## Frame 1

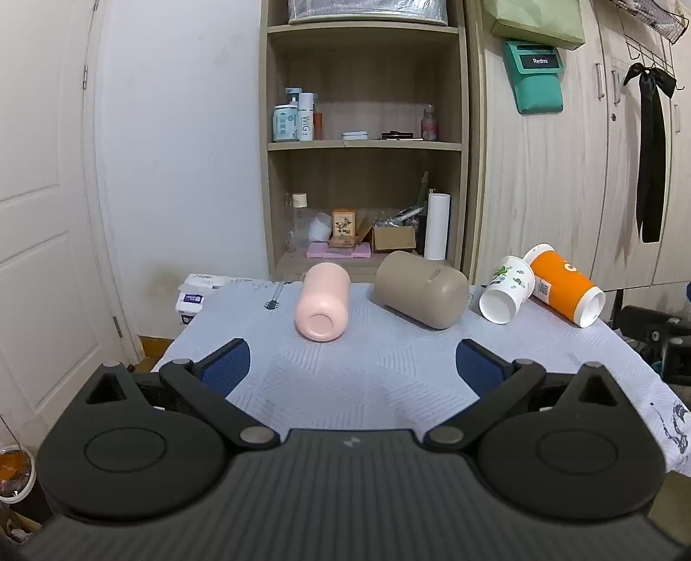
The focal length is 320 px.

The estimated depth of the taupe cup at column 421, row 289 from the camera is 36.6 cm.
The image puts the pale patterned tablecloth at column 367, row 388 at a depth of 28.8 cm.
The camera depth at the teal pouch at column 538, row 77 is 53.3 cm.
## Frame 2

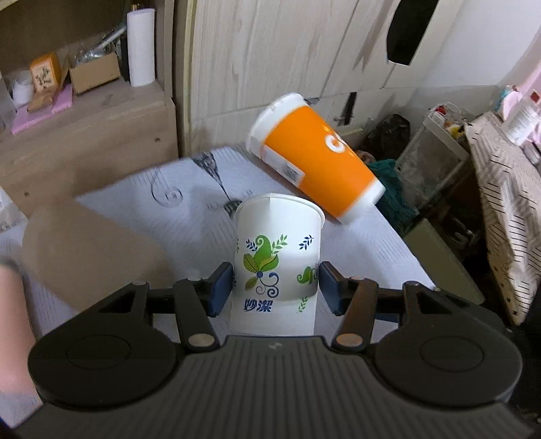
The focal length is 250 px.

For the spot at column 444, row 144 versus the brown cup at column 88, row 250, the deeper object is the spot at column 444, row 144.
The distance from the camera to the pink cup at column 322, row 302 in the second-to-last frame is 34.3 cm.
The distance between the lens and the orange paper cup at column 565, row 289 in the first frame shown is 38.0 cm.
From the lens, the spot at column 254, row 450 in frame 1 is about 5.6 cm away.
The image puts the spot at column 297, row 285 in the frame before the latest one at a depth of 50.2 cm.
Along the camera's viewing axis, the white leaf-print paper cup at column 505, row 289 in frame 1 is 37.3 cm out.
